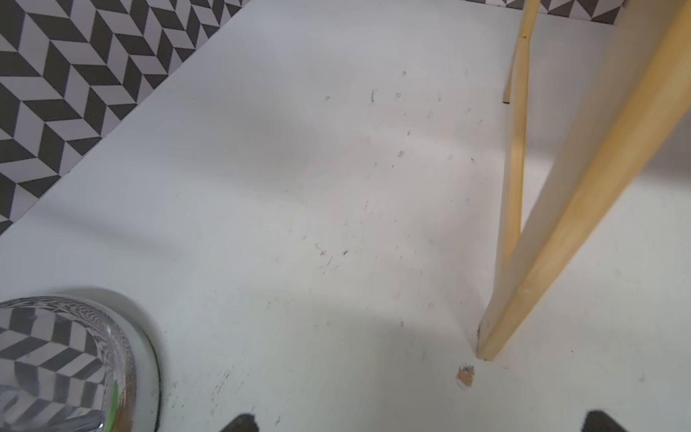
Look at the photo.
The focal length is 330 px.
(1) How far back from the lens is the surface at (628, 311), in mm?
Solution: It's about 164mm away.
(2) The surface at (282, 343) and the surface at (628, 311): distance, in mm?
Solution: Somewhere around 199mm.
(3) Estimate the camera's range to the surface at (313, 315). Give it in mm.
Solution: That's 198mm.
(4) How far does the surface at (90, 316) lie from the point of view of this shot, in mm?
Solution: It's about 205mm away.
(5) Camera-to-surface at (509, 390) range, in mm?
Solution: 155mm or so.
